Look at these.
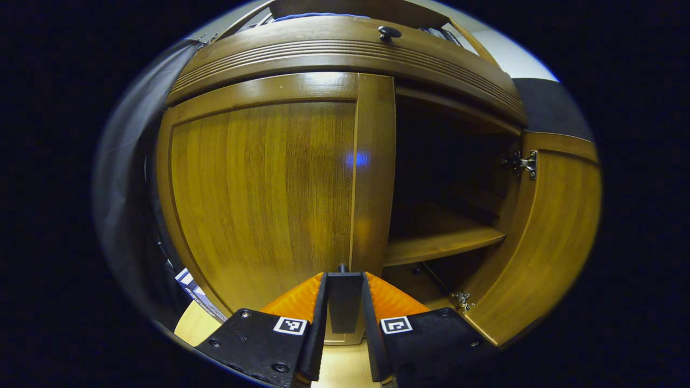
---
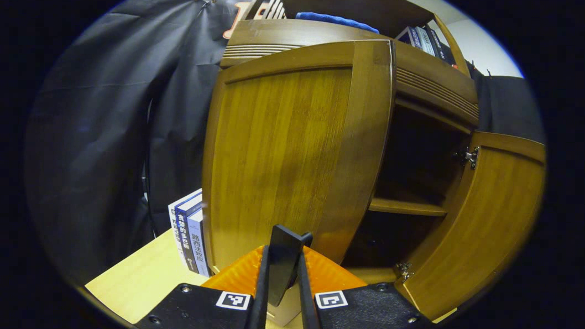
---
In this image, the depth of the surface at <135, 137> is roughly 44 cm.
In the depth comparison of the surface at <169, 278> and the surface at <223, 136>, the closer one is the surface at <223, 136>.
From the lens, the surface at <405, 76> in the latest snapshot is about 22 cm away.
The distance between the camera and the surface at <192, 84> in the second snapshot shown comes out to 54 cm.
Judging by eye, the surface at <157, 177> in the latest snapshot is 55 cm from the camera.
